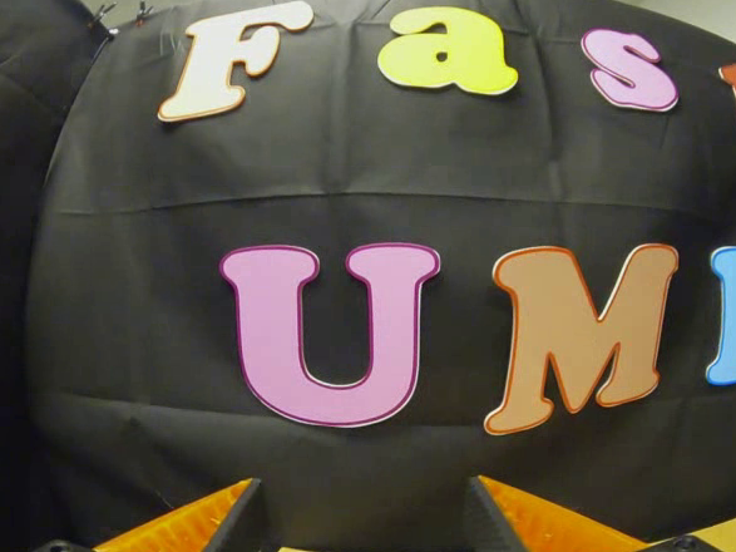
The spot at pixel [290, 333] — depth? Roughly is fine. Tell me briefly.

The spot at pixel [290, 333] appears at a camera distance of 52 centimeters.

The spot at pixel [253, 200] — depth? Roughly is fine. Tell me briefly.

The spot at pixel [253, 200] appears at a camera distance of 54 centimeters.

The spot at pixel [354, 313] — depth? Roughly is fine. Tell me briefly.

The spot at pixel [354, 313] appears at a camera distance of 52 centimeters.

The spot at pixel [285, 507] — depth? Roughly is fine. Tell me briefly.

The spot at pixel [285, 507] appears at a camera distance of 52 centimeters.

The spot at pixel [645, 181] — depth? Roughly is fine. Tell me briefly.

The spot at pixel [645, 181] appears at a camera distance of 50 centimeters.

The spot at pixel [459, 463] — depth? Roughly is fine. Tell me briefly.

The spot at pixel [459, 463] appears at a camera distance of 51 centimeters.

